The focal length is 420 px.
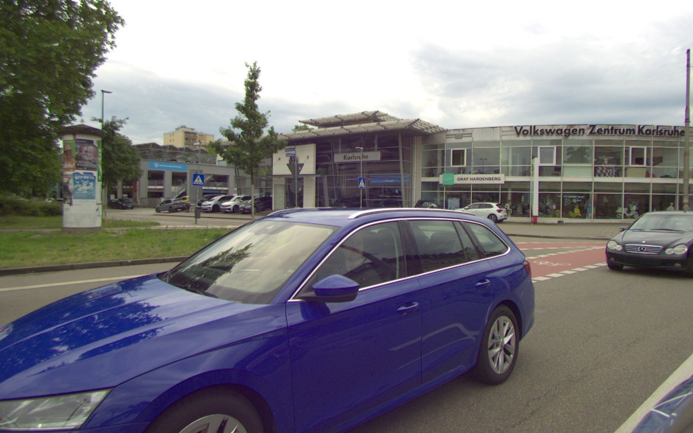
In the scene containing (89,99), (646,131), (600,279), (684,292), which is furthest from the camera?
(646,131)

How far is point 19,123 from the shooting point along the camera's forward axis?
23.4 metres

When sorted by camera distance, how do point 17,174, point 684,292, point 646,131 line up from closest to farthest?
point 684,292 < point 17,174 < point 646,131

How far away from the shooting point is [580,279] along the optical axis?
29.6 feet

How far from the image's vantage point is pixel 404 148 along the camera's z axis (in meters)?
37.7

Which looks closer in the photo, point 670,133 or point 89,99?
point 89,99

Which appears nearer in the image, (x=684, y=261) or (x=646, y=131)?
(x=684, y=261)

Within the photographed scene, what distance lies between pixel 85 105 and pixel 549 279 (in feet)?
90.7

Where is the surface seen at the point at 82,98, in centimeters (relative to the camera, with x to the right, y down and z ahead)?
(-1597, -689, 2462)

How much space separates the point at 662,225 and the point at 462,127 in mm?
24645

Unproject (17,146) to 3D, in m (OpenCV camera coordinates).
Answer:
(-17.39, -3.56, 21.35)

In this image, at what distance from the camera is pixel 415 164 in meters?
37.2

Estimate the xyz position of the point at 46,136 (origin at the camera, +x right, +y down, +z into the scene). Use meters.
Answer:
(-17.60, -4.55, 23.81)

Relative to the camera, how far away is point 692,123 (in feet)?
104

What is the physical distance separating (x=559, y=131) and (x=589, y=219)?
22.0ft

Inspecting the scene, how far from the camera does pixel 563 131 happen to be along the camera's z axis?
32.6 m

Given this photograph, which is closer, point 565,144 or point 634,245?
point 634,245

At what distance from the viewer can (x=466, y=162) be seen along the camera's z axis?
39.6m

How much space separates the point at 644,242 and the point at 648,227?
2.41 meters

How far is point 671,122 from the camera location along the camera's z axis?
107 feet

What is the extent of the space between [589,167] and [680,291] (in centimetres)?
2839

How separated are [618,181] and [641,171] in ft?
5.30

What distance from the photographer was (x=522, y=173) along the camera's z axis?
120 ft
